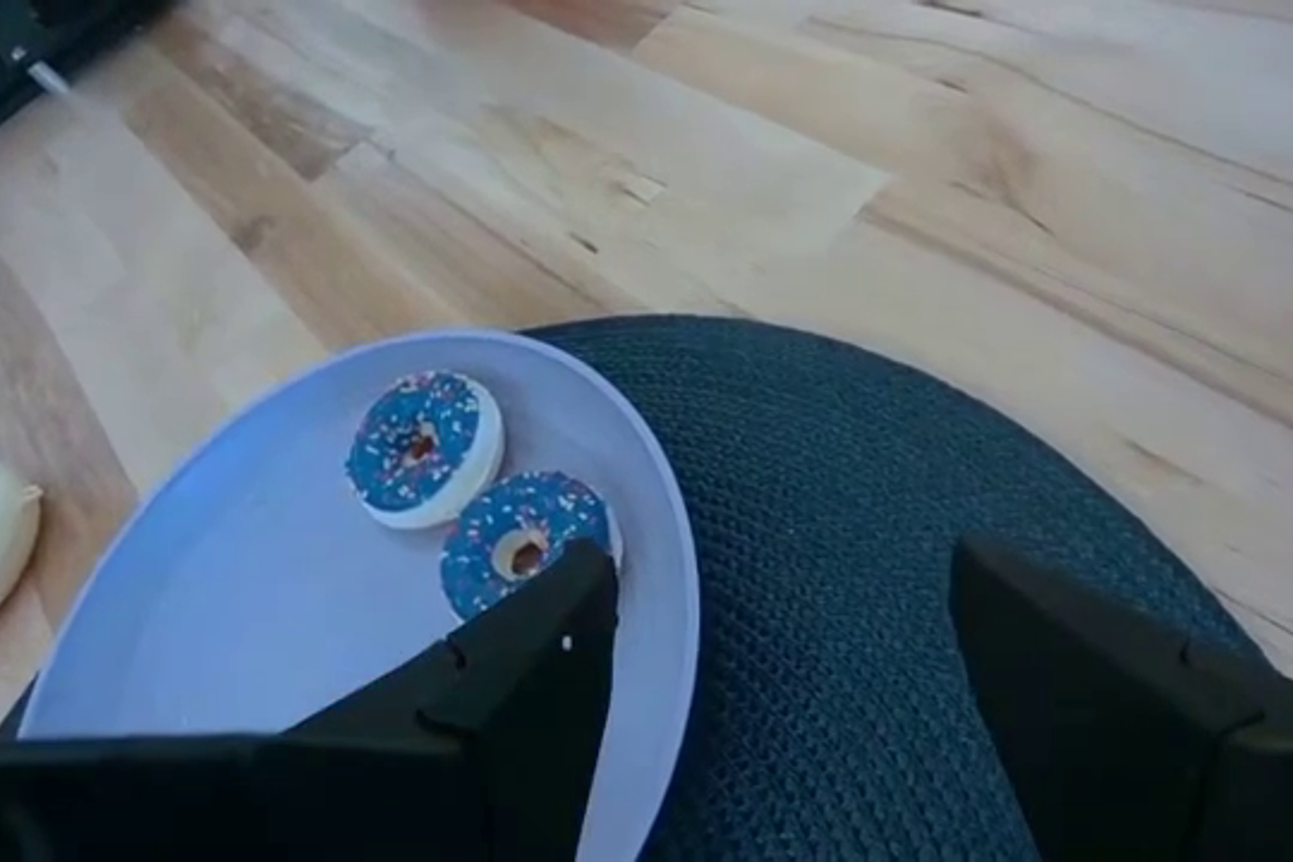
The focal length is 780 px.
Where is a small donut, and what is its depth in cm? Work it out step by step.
Position in the image: (425, 463)
Edge pixels: (365, 505), (488, 390)
Size in pixels = sqrt((488 - 365)**2 + (505 - 390)**2) = 168 px
Actual size ~ 4.7 cm
Depth = focal length * actual size / size in pixels = 780 * 4.7 / 168 = 21.8 cm
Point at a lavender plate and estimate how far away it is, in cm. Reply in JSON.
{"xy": [259, 599], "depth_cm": 23.6}
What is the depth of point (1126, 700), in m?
0.069
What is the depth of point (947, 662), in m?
0.176
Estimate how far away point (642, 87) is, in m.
0.320
